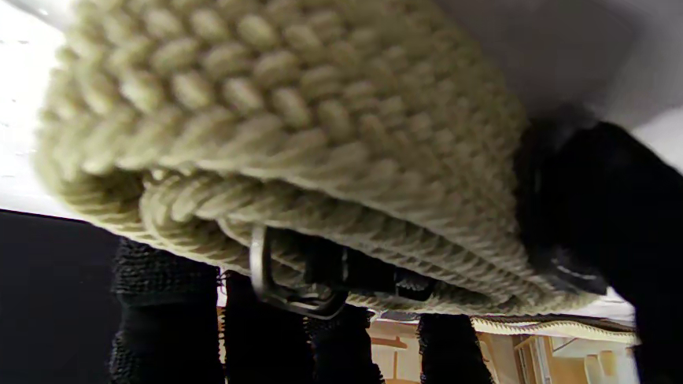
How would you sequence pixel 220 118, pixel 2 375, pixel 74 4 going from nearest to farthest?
pixel 220 118 < pixel 74 4 < pixel 2 375

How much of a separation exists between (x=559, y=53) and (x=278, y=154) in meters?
0.051

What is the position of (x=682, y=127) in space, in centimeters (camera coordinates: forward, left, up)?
(8.5, -7.1, 1.3)

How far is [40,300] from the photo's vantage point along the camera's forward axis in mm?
176

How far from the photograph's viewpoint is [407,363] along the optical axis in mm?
708

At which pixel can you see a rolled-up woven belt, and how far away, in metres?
(286, 105), 0.049 metres

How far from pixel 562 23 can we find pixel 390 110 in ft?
0.107

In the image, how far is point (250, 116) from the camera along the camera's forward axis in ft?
0.161

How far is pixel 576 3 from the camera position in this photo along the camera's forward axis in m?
0.060

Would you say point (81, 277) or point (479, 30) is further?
point (81, 277)

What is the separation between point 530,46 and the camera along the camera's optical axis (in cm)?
6.8

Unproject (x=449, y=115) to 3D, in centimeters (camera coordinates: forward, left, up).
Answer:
(6.0, -1.5, 1.1)

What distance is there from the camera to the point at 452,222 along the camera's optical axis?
6.0cm

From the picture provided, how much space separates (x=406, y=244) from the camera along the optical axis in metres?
0.065

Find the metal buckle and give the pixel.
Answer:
(291, 282)

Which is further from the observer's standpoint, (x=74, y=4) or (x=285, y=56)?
(x=74, y=4)

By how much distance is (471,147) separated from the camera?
0.062 metres

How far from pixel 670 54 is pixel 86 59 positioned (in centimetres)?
8.5
